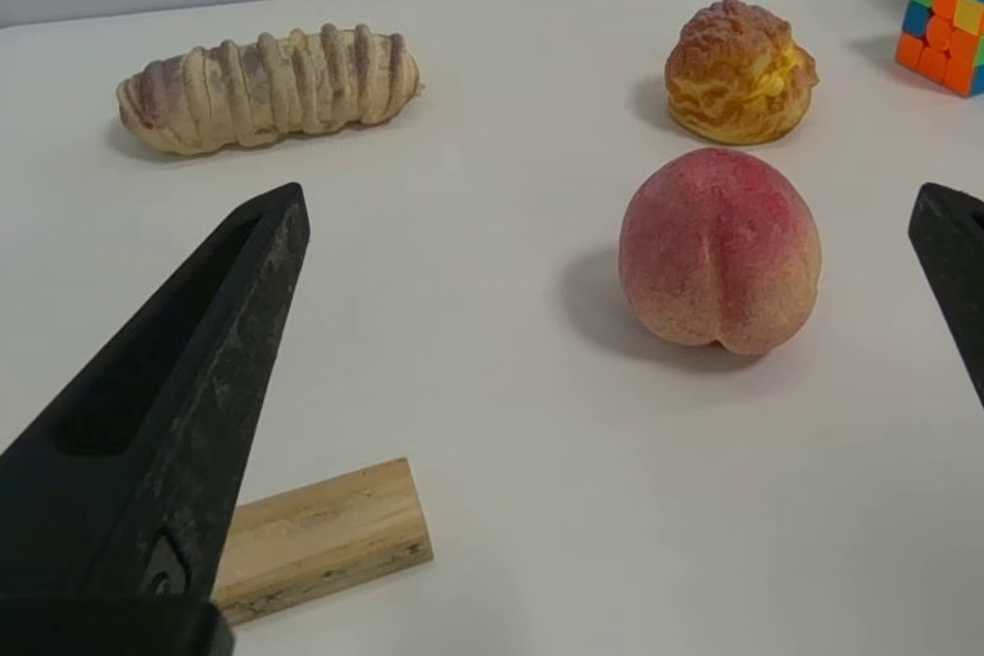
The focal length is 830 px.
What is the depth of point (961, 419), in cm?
28.4
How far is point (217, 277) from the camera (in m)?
0.098
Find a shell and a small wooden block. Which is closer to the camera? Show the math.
Shell: pixel (230, 95), depth: about 41.7 cm
Small wooden block: pixel (332, 534), depth: about 23.9 cm
Compare the depths: 23.9 < 41.7
Answer: small wooden block
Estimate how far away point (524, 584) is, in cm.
24.3
